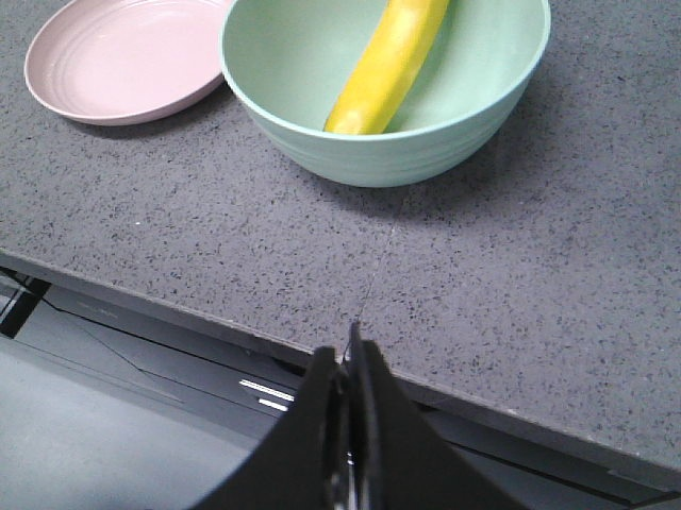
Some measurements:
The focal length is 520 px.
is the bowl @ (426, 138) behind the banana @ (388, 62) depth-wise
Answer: no
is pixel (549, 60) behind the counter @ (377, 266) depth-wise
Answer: yes
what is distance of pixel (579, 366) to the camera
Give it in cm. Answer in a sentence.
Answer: Seen from the camera, pixel (579, 366) lies at a depth of 28.7 centimeters.
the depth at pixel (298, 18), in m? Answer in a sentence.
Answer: The distance between the lens and pixel (298, 18) is 0.379 meters.
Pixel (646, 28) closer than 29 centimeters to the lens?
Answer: no
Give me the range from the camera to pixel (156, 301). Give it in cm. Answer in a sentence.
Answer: Pixel (156, 301) sits 33.8 centimeters from the camera.
